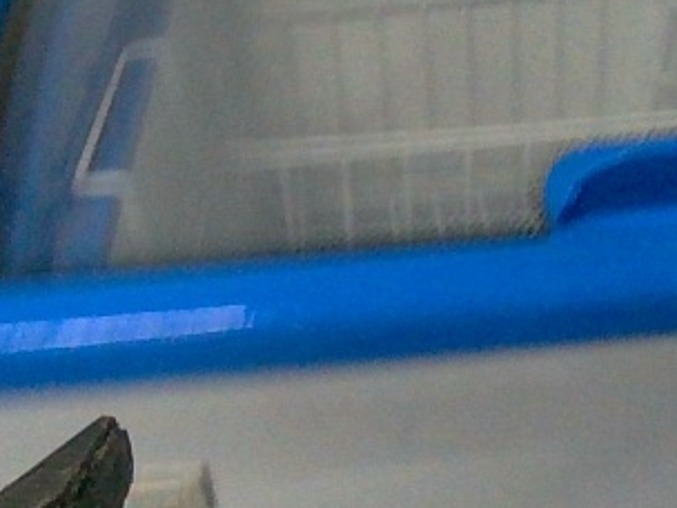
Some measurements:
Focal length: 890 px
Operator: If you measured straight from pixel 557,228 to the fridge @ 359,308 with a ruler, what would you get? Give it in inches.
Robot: Approximately 2.8 inches.
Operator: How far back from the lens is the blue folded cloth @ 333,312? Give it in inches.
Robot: I don't see any blue folded cloth in this image.
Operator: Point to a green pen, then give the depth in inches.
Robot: This photo doesn't show any green pen.
